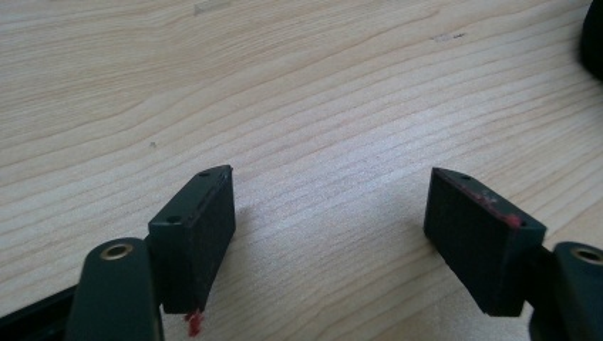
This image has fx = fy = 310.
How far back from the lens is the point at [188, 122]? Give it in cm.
roughly 12.9 centimeters
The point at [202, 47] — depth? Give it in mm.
roughly 152 millimeters
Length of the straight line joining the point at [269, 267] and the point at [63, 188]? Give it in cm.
roughly 8.3 centimeters
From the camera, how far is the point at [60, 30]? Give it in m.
roughly 0.157 meters
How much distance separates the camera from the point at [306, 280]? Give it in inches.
roughly 3.9 inches
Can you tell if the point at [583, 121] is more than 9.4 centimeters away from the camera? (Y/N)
Y
